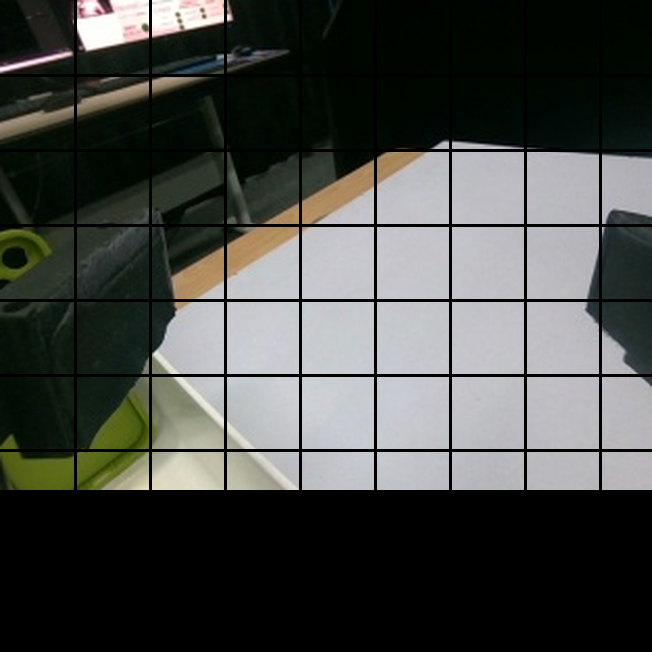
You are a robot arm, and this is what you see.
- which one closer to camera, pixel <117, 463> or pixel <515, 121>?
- Pixel <117, 463>
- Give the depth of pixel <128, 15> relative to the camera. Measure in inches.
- 60.9 in
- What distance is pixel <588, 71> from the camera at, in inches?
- 39.6 in
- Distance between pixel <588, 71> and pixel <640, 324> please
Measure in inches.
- 45.3 in
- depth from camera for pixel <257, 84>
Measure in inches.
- 93.6 in
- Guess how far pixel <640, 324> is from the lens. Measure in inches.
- 3.1 in
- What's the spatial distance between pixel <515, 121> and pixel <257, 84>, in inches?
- 60.3 in
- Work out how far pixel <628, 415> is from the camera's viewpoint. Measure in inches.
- 9.6 in
